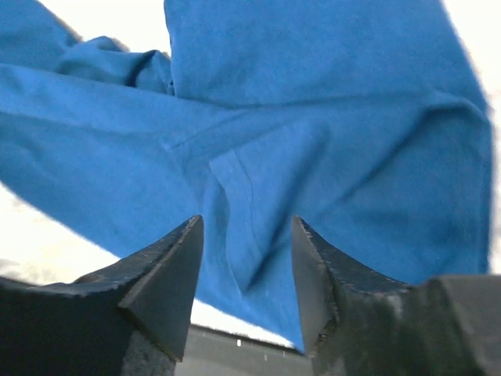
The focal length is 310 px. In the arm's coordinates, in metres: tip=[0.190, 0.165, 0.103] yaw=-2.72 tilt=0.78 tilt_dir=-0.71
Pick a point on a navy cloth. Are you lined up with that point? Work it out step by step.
Navy cloth: pixel (334, 113)
Where the gripper would land, going straight down: (296, 191)
Offset right in the image ≈ 0.024 m
Offset up in the image ≈ 0.056 m
Image right, in the arm's axes = (cos(yaw), sin(yaw)) = (cos(-2.72), sin(-2.72)) = (-0.912, -0.409)
Image up, in the arm's axes = (-sin(yaw), cos(yaw)) = (0.409, -0.912)
Move = offset right * image right + offset up * image up = 0.024 * (-0.912, -0.409) + 0.056 * (0.409, -0.912) = (0.001, -0.061) m
Target = tip + move = (0.190, 0.165) + (0.001, -0.061) = (0.191, 0.104) m
Length of the move = sqrt(0.001^2 + (-0.061)^2) = 0.061 m
Lined up (within 0.02 m)? 0.061 >= 0.02, so no
